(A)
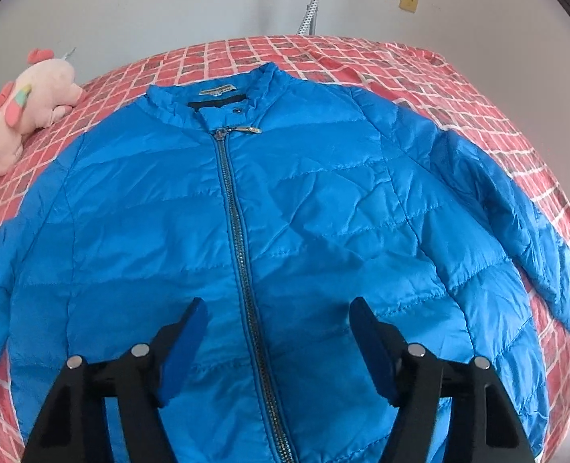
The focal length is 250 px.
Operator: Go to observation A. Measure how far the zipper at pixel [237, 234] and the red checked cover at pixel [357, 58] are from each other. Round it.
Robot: 18 inches
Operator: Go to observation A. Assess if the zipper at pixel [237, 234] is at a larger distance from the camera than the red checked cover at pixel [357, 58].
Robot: no
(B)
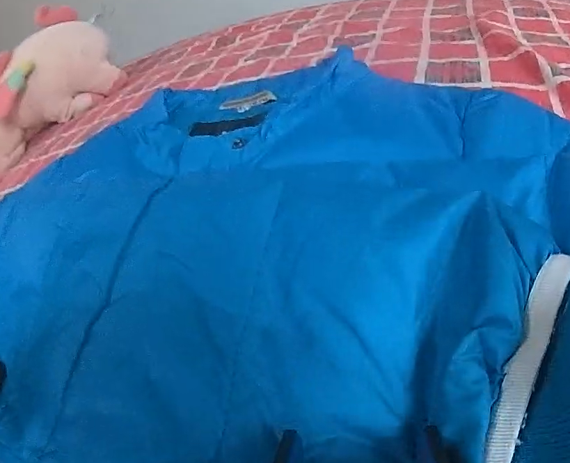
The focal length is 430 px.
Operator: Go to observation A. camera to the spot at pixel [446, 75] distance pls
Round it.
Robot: 18 inches
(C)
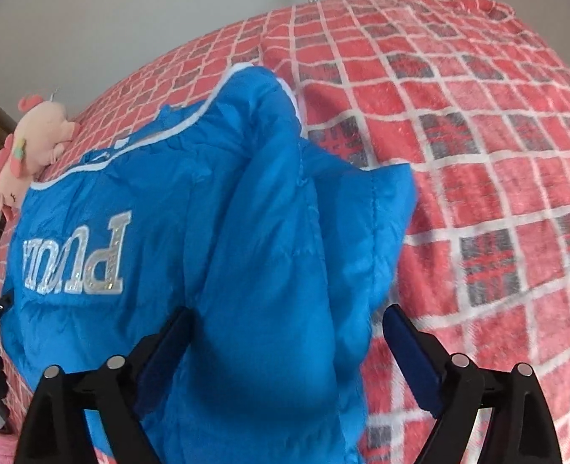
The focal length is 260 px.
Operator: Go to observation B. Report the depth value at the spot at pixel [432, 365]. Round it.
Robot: 4 inches
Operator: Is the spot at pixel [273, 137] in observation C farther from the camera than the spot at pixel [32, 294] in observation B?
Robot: no
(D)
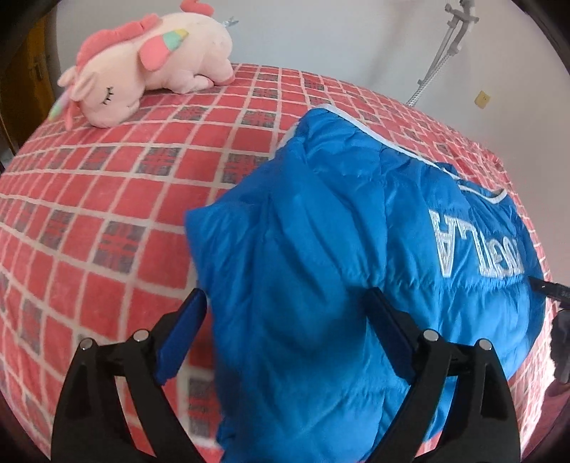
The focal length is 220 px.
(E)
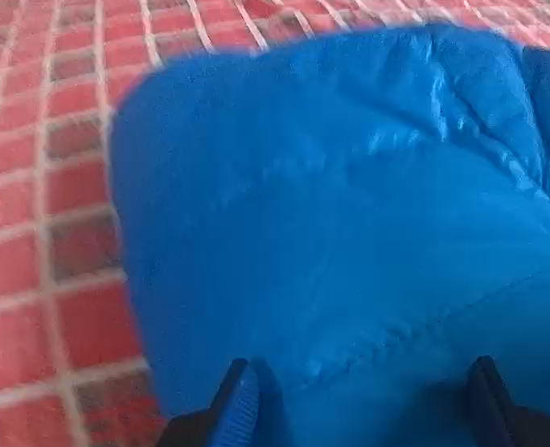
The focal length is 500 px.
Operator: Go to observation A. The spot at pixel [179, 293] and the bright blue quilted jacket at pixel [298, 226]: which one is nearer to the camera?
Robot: the spot at pixel [179, 293]
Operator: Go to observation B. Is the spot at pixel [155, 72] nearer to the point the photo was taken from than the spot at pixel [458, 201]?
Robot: no
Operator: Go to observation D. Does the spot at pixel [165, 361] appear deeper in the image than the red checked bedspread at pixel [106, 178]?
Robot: no
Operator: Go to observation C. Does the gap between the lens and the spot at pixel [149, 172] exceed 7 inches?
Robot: no
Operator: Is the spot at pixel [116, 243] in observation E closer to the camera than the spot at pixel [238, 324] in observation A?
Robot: no
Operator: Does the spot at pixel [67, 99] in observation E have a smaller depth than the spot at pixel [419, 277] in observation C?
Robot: no
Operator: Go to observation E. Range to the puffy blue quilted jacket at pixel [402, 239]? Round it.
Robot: 6 inches
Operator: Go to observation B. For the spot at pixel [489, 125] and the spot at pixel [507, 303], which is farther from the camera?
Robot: the spot at pixel [489, 125]
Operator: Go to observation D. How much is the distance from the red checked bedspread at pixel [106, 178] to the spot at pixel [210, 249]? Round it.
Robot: 7 inches
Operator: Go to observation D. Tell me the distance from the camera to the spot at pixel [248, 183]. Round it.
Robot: 6 inches
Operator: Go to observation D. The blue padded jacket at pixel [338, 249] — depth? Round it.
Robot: 4 inches
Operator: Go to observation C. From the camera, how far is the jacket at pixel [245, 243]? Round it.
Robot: 4 inches
